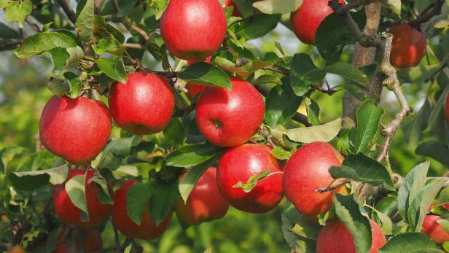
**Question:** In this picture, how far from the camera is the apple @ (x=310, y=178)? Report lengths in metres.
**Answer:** 0.979 m

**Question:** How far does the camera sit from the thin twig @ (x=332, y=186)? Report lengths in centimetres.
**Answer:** 94.9 cm

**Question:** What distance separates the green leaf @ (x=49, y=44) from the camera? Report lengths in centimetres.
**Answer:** 105.2 cm

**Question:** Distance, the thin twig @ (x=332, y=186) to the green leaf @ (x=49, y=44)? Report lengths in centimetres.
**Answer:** 37.3 cm

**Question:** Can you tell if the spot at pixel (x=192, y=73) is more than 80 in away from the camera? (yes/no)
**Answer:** no

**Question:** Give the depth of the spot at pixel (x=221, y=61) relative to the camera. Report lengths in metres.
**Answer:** 1.083 m

